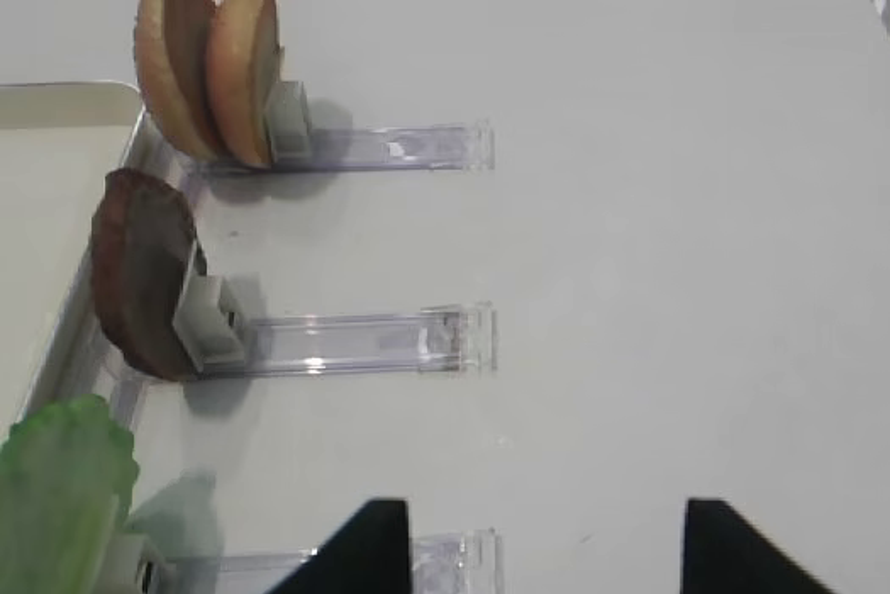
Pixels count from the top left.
### Which half, top or bottom, does the lettuce leaf located at (61,545) occupy after the frame is given a three-quarter turn clockwise?
bottom

### If the camera were level and pointing due south, would the lettuce leaf located at (61,545) be toward the east or west?
east

